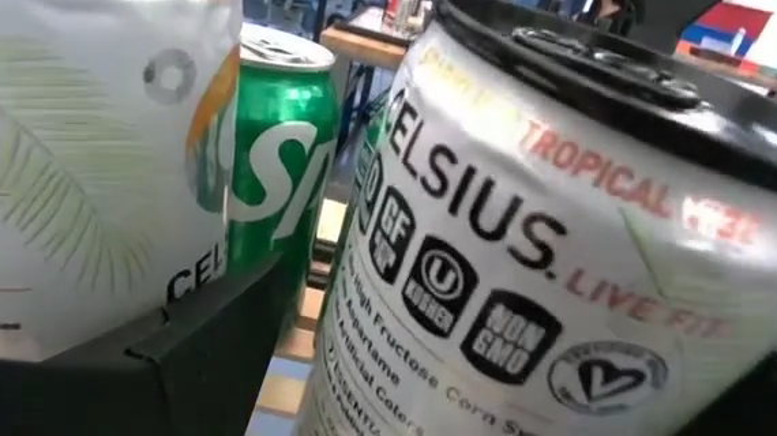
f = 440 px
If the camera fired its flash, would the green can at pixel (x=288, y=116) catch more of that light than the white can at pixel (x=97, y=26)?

no

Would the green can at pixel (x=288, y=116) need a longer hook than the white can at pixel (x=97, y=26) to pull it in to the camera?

yes

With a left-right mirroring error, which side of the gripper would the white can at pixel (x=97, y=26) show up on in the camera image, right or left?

right

